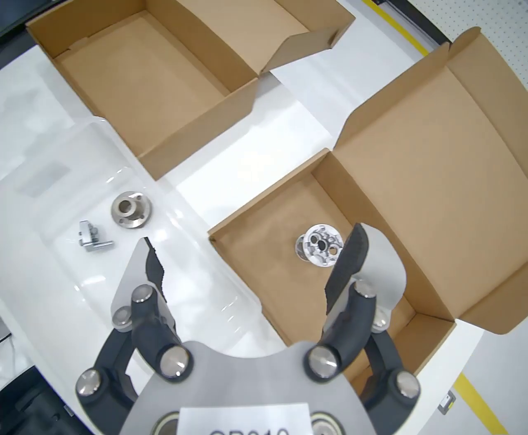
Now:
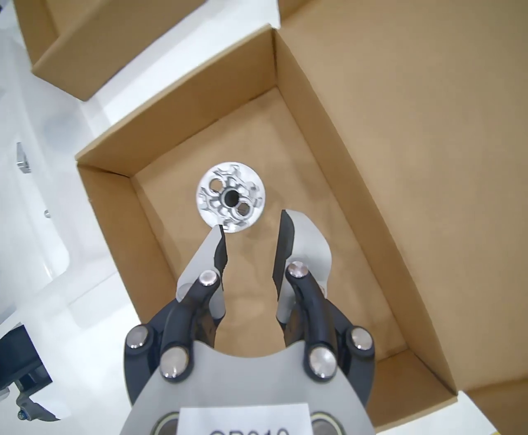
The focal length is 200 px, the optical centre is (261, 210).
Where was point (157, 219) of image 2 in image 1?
[246, 273]
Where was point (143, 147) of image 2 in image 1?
[240, 220]
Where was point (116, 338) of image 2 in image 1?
hidden
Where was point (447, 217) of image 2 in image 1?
[426, 236]
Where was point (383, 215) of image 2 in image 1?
[401, 240]
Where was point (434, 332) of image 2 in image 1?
[435, 291]
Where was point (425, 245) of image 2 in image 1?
[421, 250]
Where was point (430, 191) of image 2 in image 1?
[417, 226]
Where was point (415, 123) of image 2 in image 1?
[406, 198]
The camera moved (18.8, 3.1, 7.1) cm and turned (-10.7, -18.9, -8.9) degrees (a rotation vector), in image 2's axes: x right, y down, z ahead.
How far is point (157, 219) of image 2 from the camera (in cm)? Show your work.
In image 1: (246, 273)
Lens distortion: small
Corrected for the turn = (246, 273) rotated by (10.7, 18.9, 8.9) degrees = (306, 237)
Disparity in x = 306 - 157 = 149 px
Pixels from centre = 306 - 261 = 45 px
Depth = (focal length × move right - pixels from centre × move ahead) / disparity = (200 × 18.8 - 45 × 7.1) / 149 = (3760 - 319.5) / 149 = 3440.5 / 149 = 23.1 cm
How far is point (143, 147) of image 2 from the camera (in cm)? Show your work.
In image 1: (240, 220)
Lens distortion: small
Corrected for the turn = (240, 220) rotated by (10.7, 18.9, 8.9) degrees = (309, 184)
Disparity in x = 309 - 143 = 166 px
Pixels from centre = 309 - 261 = 48 px
Depth = (focal length × move right - pixels from centre × move ahead) / disparity = (200 × 18.8 - 48 × 7.1) / 166 = (3760 - 340.8) / 166 = 3419.2 / 166 = 20.6 cm
